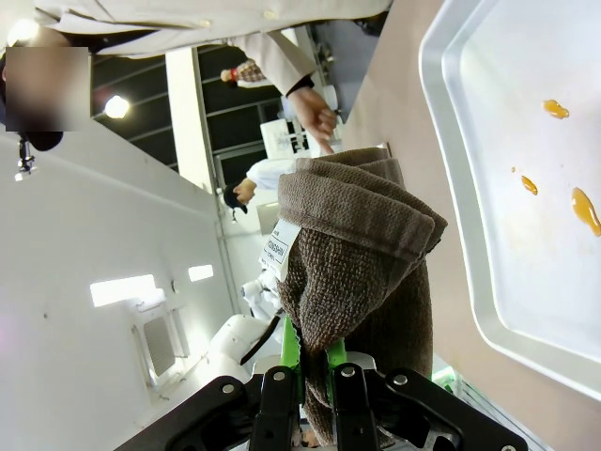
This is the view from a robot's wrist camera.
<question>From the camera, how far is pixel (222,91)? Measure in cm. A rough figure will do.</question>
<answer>The range from the camera to pixel (222,91) is 558 cm.</answer>
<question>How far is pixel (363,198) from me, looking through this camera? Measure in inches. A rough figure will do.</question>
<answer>The range from the camera to pixel (363,198) is 4 in.</answer>
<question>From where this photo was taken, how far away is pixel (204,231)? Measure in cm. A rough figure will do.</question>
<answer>The z-distance from the camera to pixel (204,231) is 486 cm.</answer>
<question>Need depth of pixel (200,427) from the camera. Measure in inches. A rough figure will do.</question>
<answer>From the lens, pixel (200,427) is about 3 in away.</answer>
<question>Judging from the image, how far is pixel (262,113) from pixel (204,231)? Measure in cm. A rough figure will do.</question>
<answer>The distance from pixel (262,113) to pixel (204,231) is 241 cm.</answer>
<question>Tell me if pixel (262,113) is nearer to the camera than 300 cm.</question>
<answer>no</answer>
